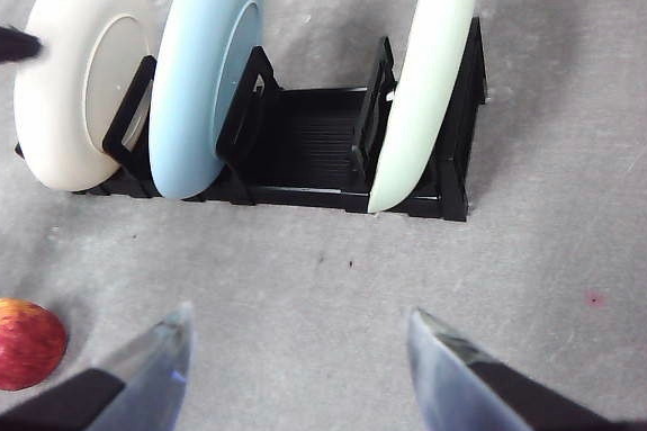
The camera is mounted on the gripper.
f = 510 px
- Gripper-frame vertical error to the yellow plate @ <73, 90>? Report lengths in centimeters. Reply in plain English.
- In the end effector's frame, the vertical correction needed to align with the yellow plate @ <73, 90> is 2.7 cm up.
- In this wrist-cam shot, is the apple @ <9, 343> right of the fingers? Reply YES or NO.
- NO.
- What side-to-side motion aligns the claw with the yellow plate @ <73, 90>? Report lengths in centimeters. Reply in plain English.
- For the yellow plate @ <73, 90>: 17.1 cm to the left.
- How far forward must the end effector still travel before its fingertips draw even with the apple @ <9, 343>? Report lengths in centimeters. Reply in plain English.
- About 22.0 cm, forward only.
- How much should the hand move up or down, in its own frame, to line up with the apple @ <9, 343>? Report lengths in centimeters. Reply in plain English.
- The TCP, moving up or down in the gripper's frame to center on the apple @ <9, 343>, needs to go 15.7 cm down.
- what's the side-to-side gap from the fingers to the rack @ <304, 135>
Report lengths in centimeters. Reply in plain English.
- 0.3 cm to the right to line up with the rack @ <304, 135>.
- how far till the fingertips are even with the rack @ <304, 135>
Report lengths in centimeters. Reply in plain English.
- Close to 33.7 cm.
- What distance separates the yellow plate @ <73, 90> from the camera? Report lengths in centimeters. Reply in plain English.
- Maybe 38.4 cm.
